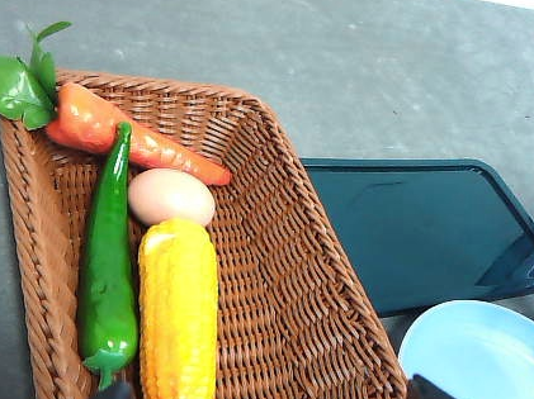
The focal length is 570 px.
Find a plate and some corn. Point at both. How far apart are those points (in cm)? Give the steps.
Plate: at (515, 388), depth ≈ 45.6 cm
Corn: at (175, 323), depth ≈ 31.8 cm
Difference across the image ≈ 25.4 cm
Depth difference = 45.6 - 31.8 = 13.8 cm
Distance = √(difference across the image² + depth difference²) = √(25.4² + 13.8²) = 28.9 cm
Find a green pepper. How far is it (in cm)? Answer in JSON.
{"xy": [107, 269], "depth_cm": 34.2}
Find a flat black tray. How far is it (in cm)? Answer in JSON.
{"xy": [426, 231], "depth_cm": 53.8}
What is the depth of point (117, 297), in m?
0.330
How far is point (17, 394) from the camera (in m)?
0.321
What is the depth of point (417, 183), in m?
0.582
